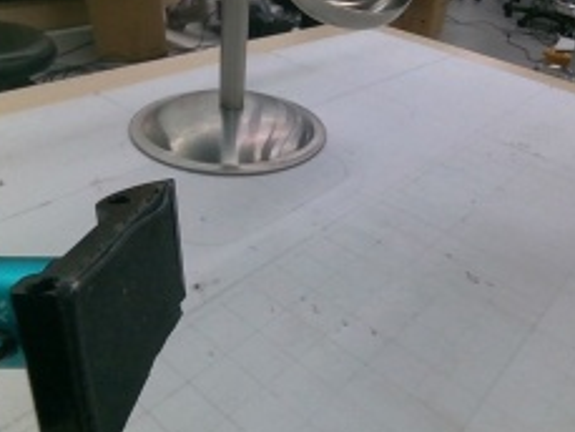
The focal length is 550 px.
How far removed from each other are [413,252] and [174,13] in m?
2.640

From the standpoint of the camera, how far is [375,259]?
0.304 m

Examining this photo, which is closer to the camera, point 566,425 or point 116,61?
point 566,425

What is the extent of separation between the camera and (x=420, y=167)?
1.302ft

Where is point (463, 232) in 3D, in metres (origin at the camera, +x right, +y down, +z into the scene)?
(0.109, 0.010, 0.331)

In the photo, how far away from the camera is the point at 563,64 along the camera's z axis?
2.404 m

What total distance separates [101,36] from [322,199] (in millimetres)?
2136

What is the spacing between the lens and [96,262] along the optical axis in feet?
0.236

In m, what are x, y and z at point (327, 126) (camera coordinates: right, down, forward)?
(0.034, -0.073, 0.444)

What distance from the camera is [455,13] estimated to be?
344.1 centimetres

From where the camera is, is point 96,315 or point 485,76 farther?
point 485,76

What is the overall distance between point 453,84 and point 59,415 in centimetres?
55.4

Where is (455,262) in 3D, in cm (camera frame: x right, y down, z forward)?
(9.6, 2.6, 30.5)

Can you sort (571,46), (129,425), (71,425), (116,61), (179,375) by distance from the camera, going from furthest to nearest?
(571,46)
(116,61)
(179,375)
(129,425)
(71,425)

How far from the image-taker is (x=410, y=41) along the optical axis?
2.232 feet

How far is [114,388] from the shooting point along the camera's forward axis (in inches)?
2.96

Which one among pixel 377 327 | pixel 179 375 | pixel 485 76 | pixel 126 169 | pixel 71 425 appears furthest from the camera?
pixel 485 76

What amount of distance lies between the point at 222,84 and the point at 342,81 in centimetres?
17.1

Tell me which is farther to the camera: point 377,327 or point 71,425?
point 377,327

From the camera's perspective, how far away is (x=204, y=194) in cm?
34.9

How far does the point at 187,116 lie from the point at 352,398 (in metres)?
0.269

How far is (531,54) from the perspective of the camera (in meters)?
2.792

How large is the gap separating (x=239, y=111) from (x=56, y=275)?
14.27 inches
